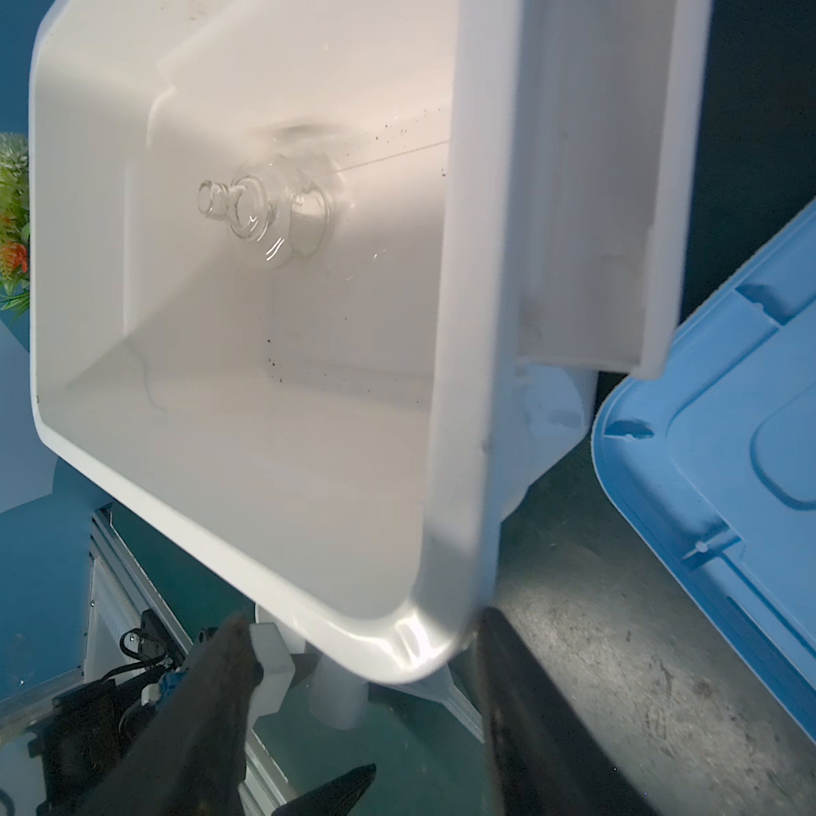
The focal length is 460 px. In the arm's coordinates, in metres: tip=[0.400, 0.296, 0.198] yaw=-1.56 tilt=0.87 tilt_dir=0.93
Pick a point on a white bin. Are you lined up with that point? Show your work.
White bin: pixel (524, 109)
Going straight down, the gripper lands at: (388, 613)
Gap right in the picture: about 0.032 m
Gap up in the picture: about 0.096 m
Picture right, in the arm's axes = (cos(yaw), sin(yaw)) = (cos(-1.56), sin(-1.56)) = (0.011, -1.000)
Picture up, in the arm's axes = (-sin(yaw), cos(yaw)) = (1.000, 0.011)
Move = gap right * picture right + gap up * picture up = 0.032 * (0.011, -1.000) + 0.096 * (1.000, 0.011) = (0.096, -0.031) m
Target = tip + move = (0.400, 0.296) + (0.096, -0.031) = (0.496, 0.265) m
Distance to move = sqrt(0.096^2 + (-0.031)^2) = 0.101 m
Lined up (within 0.02 m)? 0.101 >= 0.02, so no
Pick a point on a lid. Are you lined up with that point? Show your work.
Lid: pixel (801, 468)
Going straight down, the gripper lands at: (388, 613)
Gap right in the picture: about 0.072 m
Gap up in the picture: about 0.016 m
Picture right, in the arm's axes = (cos(yaw), sin(yaw)) = (cos(-1.56), sin(-1.56)) = (0.011, -1.000)
Picture up, in the arm's axes = (-sin(yaw), cos(yaw)) = (1.000, 0.011)
Move = gap right * picture right + gap up * picture up = 0.072 * (0.011, -1.000) + 0.016 * (1.000, 0.011) = (0.017, -0.072) m
Target = tip + move = (0.400, 0.296) + (0.017, -0.072) = (0.417, 0.224) m
Distance to move = sqrt(0.017^2 + (-0.072)^2) = 0.074 m
Lined up (within 0.02 m)? 0.074 >= 0.02, so no
